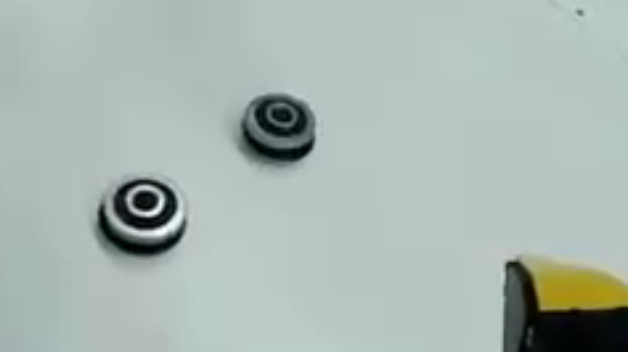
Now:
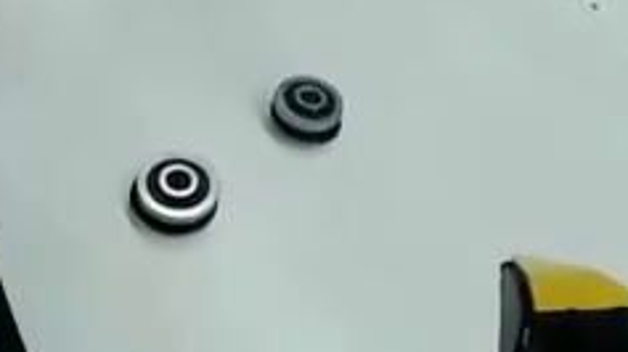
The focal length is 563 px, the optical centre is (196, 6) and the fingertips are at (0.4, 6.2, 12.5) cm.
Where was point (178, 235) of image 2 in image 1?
[146, 255]
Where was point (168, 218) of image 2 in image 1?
[135, 238]
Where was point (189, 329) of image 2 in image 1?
[158, 349]
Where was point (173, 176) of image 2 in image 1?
[140, 196]
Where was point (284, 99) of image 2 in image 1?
[255, 117]
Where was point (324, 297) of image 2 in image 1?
[296, 314]
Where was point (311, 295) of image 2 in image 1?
[283, 312]
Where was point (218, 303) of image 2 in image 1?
[188, 321]
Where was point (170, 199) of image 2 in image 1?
[138, 220]
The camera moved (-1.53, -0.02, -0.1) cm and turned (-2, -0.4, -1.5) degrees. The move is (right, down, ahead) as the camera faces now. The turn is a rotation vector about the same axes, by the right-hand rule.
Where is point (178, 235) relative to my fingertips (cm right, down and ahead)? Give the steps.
Match in image 1: (146, 255)
Lens distortion: large, but it mostly cancels out here
Without the rotation = (146, 255) rotated by (2, 0.4, 1.5) degrees = (145, 230)
Shift in x = 145 - 178 = -33 px
Pixels from centre = 145 - 196 = -51 px
Depth = (focal length · move right - pixels from centre · move ahead) / shift = (563 · (-1.53) - (-51) · (-0.1)) / (-33) = (-861.39 - 5.1) / (-33) = -866.49 / (-33) = 26.3 cm
Right of the camera ≈ -0.9 cm
Down from the camera ≈ 11.4 cm
From the fingertips = (right, down, depth) - fingertips = (-0.9, 11.4, 26.3) - (0.4, 6.2, 12.5) = (-1.3, 5.2, 13.8) cm
Between the fingers? no
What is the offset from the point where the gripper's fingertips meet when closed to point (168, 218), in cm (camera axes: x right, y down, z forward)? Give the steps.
Match in image 1: (135, 238)
Lens distortion: large, but it mostly cancels out here
Without the rotation = (135, 238) rotated by (2, 0.4, 1.5) degrees = (134, 214)
Shift in x = 134 - 168 = -34 px
Pixels from centre = 134 - 196 = -62 px
Depth = (focal length · move right - pixels from centre · move ahead) / shift = (563 · (-1.53) - (-62) · (-0.1)) / (-34) = (-861.39 - 6.2) / (-34) = -867.59 / (-34) = 25.5 cm
Right of the camera ≈ -1.3 cm
Down from the camera ≈ 10.1 cm
From the fingertips = (right, down, depth) - fingertips = (-1.3, 10.1, 25.5) - (0.4, 6.2, 12.5) = (-1.7, 3.9, 13.0) cm
Between the fingers? no
